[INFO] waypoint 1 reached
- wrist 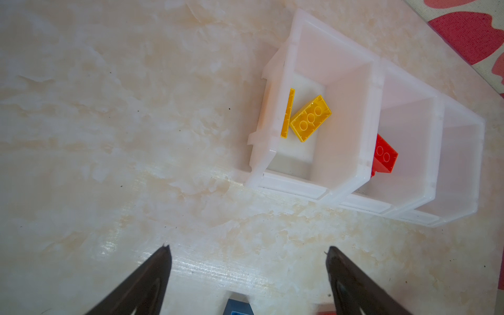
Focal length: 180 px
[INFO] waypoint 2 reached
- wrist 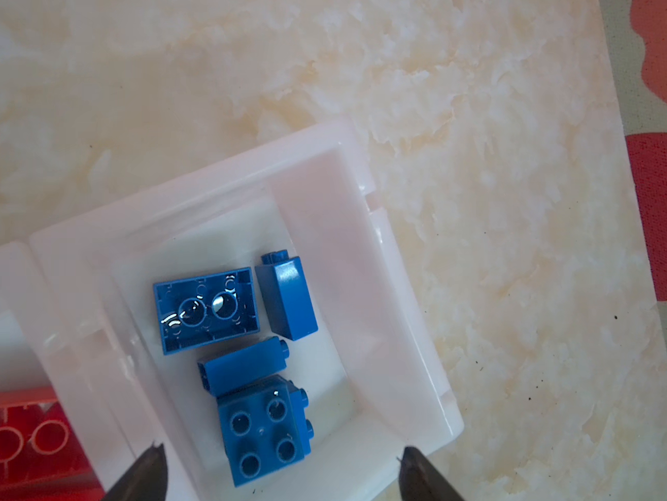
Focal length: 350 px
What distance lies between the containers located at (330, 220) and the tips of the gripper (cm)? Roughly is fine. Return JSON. {"value_cm": 10}
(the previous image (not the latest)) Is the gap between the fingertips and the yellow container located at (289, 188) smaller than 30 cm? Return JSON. {"value": true}
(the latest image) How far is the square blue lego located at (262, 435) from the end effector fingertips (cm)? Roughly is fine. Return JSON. {"value_cm": 6}
